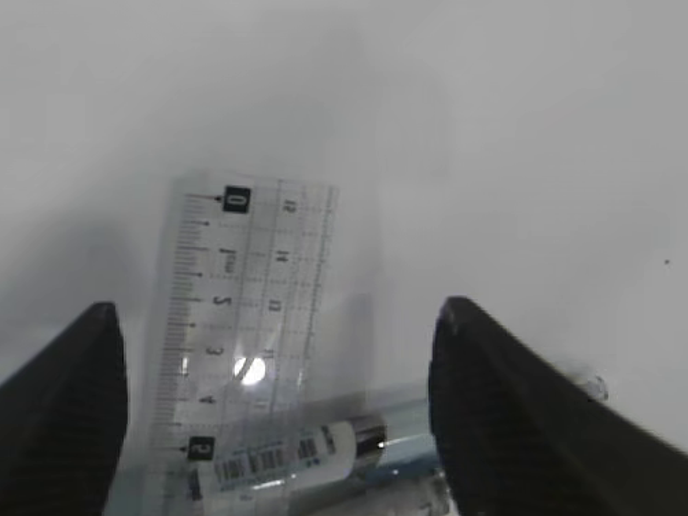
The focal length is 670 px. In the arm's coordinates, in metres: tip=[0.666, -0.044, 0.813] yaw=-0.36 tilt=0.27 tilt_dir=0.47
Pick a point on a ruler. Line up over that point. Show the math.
Ruler: at (247, 242)
Spot straight below the gripper: (254, 275)
Error right in the picture ≈ -0.002 m
Error up in the picture ≈ 0.008 m
Picture right, in the arm's axes = (cos(yaw), sin(yaw)) = (cos(-0.36), sin(-0.36)) = (0.936, -0.352)
Picture up, in the arm's axes = (-sin(yaw), cos(yaw)) = (0.352, 0.936)
Move = error right · picture right + error up · picture up = -0.002 · (0.936, -0.352) + 0.008 · (0.352, 0.936) = (0.001, 0.008) m
New position = tip + move = (0.666, -0.044) + (0.001, 0.008) = (0.667, -0.036) m
Length of the move = √(0.001² + 0.008²) = 0.008 m
Lined up already (within 0.02 m)? 0.008 < 0.02, so yes
